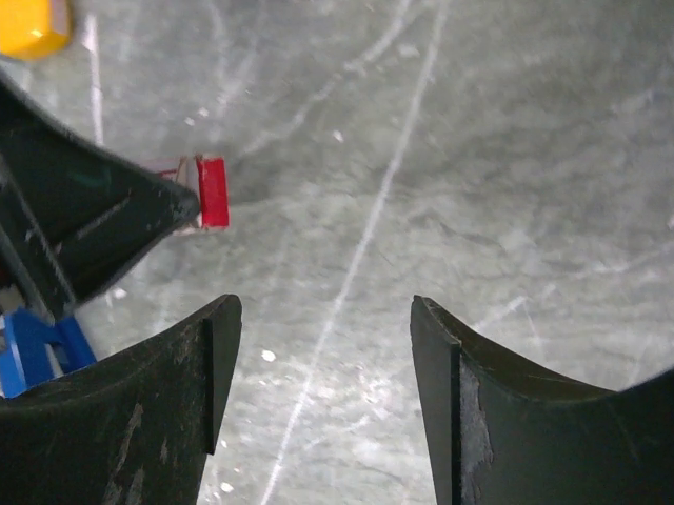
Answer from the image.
Input: Is the blue stapler seen at x=35, y=352 less than 7 inches out from the lens? Write 1 for yes and 0 for no.
Output: 0
Input: Depth to the spot at x=269, y=328, please. Reply in plain English.
Output: The spot at x=269, y=328 sits about 10.5 inches away.
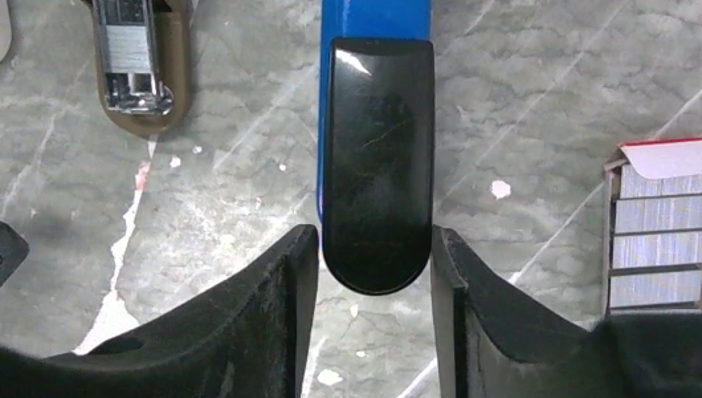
Input: Is the staples seen at x=662, y=231 less than 13 inches out from the lens? Write 1 for yes and 0 for no.
Output: 1
Input: Depth to the black cap seen at x=378, y=171, please. Reply in plain English.
Output: The black cap seen at x=378, y=171 sits about 5.4 inches away.
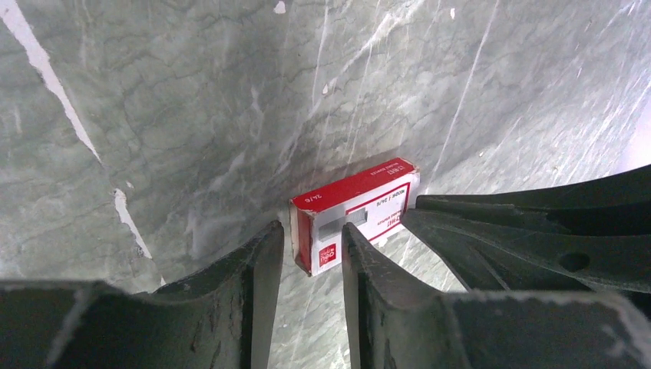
Input: Is the spot at x=342, y=307 less than 20 inches out from the lens? Write 1 for yes and 0 for no.
Output: 1
Input: Depth to the small red-and-white staple box seen at x=360, y=197, please. Reply in plain English.
Output: The small red-and-white staple box seen at x=360, y=197 sits about 6.0 inches away.
